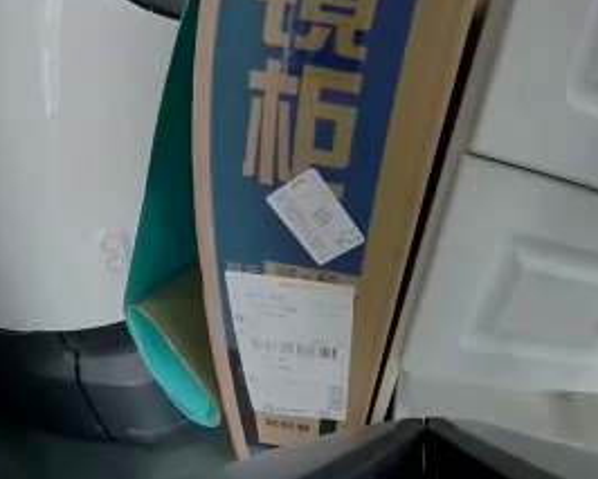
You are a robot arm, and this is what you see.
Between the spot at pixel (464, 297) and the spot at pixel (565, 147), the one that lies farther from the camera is the spot at pixel (464, 297).
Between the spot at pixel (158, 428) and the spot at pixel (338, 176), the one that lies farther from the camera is the spot at pixel (158, 428).
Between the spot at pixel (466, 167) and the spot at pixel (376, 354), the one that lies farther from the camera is the spot at pixel (376, 354).
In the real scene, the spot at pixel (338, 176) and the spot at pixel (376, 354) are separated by 158 millimeters, point to point.
